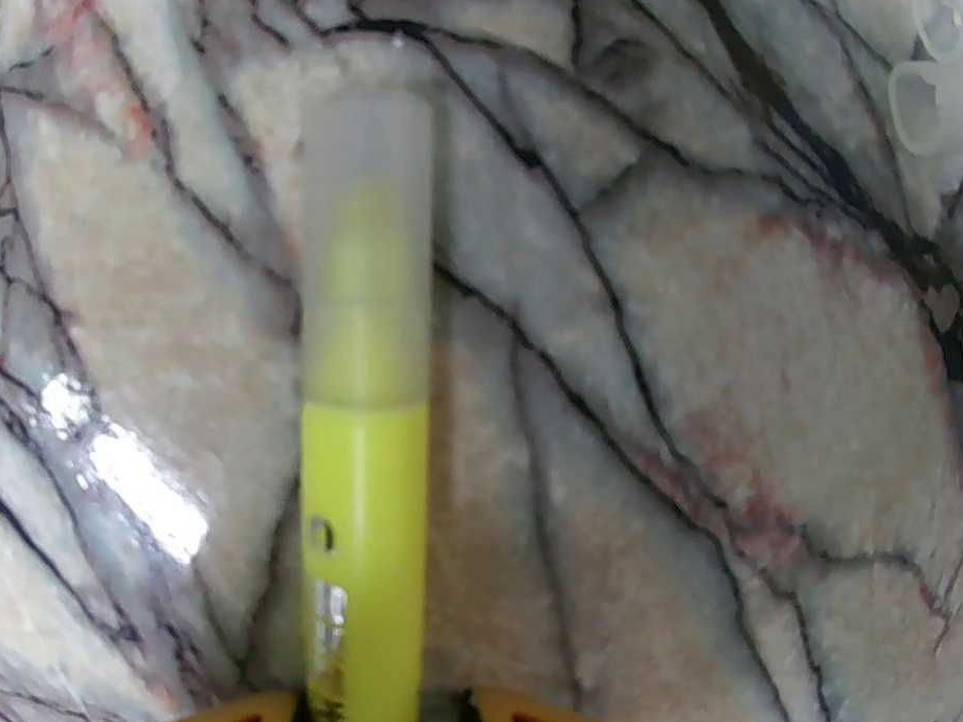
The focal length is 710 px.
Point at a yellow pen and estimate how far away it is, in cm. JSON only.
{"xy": [367, 456], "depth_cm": 7.8}
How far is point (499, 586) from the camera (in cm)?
9.2
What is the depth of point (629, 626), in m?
0.09
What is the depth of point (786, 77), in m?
0.09
